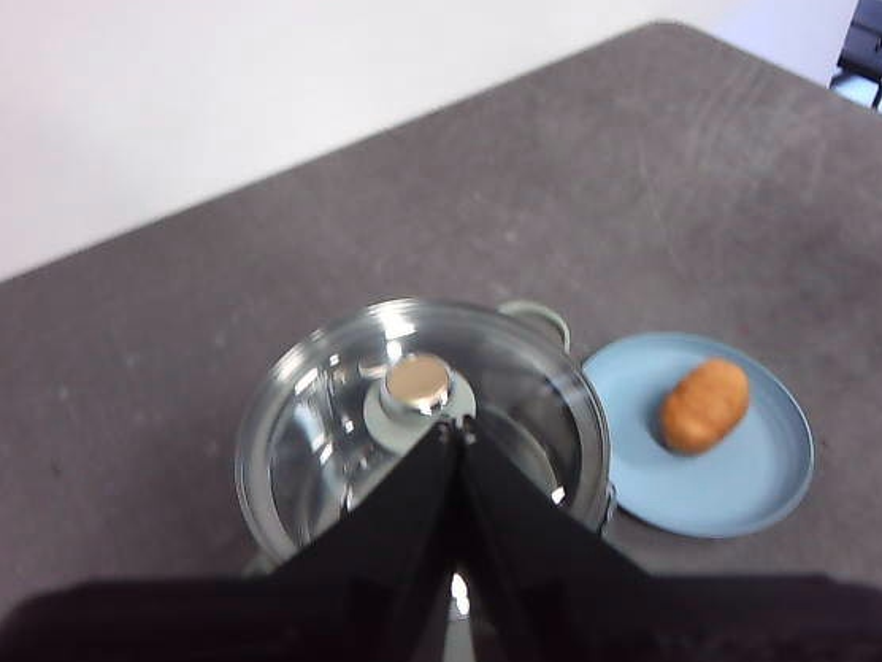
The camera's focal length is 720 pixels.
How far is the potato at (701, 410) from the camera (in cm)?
61.1
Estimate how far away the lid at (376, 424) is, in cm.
47.6
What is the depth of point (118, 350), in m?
0.71
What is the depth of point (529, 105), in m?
1.00
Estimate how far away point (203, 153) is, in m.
0.84
